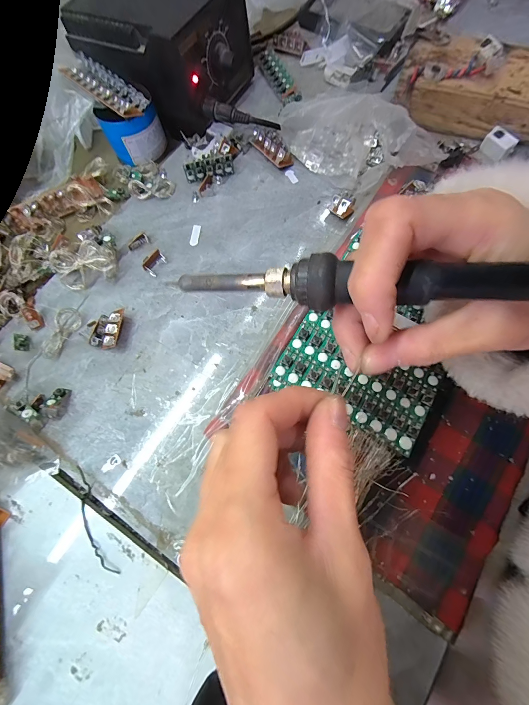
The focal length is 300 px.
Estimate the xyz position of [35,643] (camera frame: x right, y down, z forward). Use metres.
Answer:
(-0.144, 0.183, 0.189)

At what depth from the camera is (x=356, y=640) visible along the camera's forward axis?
8.3cm

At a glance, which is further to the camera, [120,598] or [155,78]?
[155,78]

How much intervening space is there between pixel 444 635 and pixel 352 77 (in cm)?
50.5

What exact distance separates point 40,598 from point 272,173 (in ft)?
1.272

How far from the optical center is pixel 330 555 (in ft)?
0.300

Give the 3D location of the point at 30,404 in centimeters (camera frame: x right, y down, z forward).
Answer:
(-18.0, 4.0, 23.2)

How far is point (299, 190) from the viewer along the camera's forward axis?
296 millimetres

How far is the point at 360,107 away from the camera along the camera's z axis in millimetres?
260

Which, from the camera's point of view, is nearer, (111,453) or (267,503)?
(267,503)

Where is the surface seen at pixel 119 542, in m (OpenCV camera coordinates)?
(-0.099, 0.129, 0.204)

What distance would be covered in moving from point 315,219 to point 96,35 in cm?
25.4

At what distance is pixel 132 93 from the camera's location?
27.6 cm

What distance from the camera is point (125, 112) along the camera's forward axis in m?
0.265

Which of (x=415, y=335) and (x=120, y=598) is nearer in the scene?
(x=415, y=335)

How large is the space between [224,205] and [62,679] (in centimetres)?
36.9

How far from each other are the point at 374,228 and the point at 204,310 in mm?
182

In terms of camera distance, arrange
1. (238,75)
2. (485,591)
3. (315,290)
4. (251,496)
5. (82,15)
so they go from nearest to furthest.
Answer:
(251,496) < (315,290) < (485,591) < (82,15) < (238,75)

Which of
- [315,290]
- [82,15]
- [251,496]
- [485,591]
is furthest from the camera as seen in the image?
[82,15]

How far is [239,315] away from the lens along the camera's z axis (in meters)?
0.257

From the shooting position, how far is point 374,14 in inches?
13.65

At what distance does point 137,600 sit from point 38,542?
0.256 feet

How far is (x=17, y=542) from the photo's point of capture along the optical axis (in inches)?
8.02
